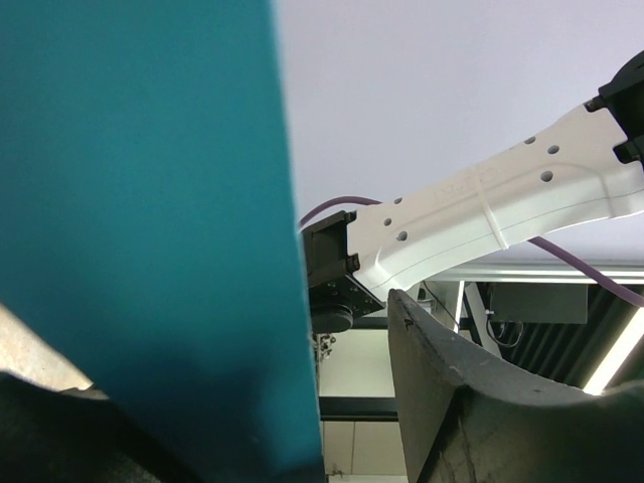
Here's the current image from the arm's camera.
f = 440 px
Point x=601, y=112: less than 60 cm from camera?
yes

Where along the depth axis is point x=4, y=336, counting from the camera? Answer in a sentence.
The camera is 15.1 cm from point x=4, y=336.

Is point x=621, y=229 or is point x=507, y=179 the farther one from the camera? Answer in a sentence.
That's point x=621, y=229.

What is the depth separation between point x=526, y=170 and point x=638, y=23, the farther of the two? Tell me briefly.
26.4 cm.

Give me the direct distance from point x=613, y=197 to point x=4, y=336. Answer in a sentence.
That's roughly 31.5 cm.

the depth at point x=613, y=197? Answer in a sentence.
It's 26.2 cm away.

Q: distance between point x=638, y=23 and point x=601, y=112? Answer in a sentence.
I get 40.9 cm.

